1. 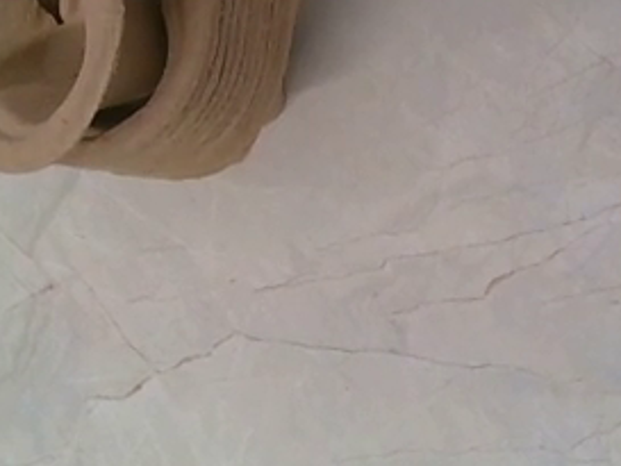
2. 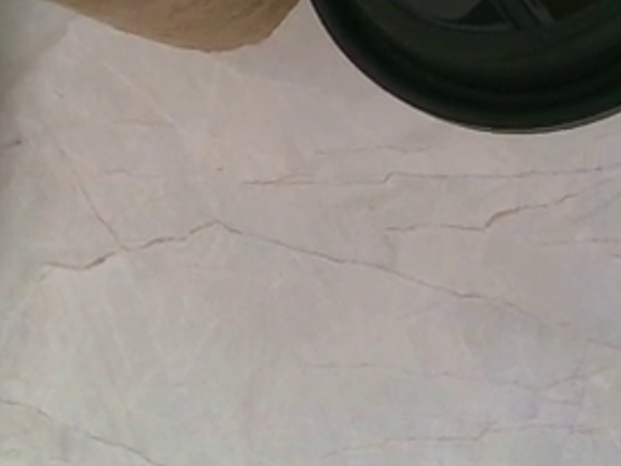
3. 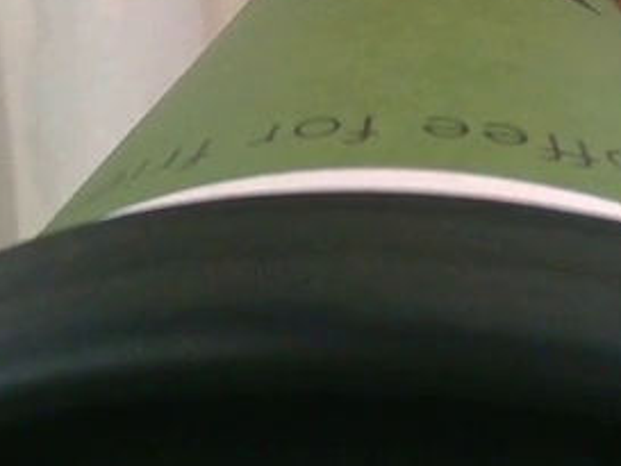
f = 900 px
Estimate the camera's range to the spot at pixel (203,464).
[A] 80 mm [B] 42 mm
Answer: [A]
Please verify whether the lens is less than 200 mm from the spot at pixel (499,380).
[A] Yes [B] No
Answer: [A]
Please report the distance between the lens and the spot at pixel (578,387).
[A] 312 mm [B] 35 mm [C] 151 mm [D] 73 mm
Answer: [D]
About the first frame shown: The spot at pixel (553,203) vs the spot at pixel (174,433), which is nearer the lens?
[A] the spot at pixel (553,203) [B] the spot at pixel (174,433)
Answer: [A]
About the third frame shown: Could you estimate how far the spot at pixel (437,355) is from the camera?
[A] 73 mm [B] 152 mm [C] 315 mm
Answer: [A]
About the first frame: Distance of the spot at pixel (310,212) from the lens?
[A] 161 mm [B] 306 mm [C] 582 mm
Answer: [B]
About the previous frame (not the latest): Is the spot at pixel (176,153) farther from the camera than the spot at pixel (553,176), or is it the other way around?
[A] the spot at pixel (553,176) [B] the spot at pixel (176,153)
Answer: [B]
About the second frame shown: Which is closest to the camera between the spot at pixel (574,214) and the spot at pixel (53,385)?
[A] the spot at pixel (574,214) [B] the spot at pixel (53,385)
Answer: [A]
